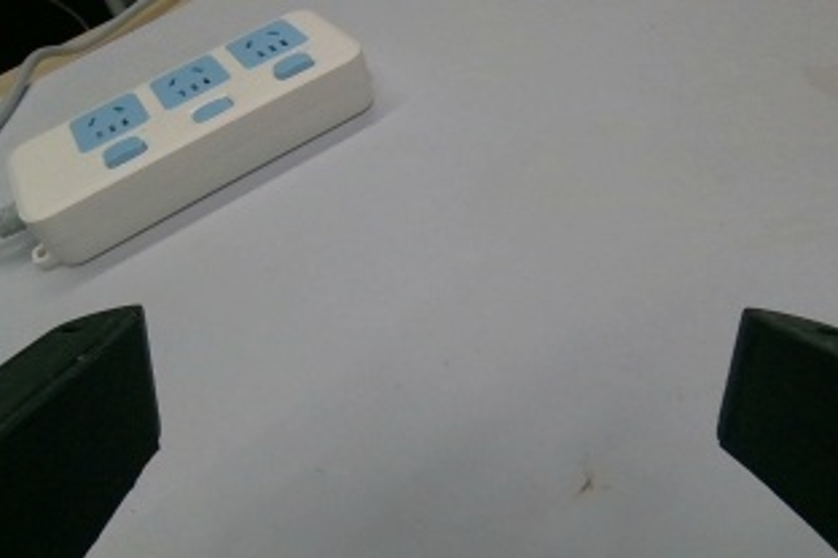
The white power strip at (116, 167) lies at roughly 25 cm from the camera.
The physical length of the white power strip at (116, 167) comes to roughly 16 cm.
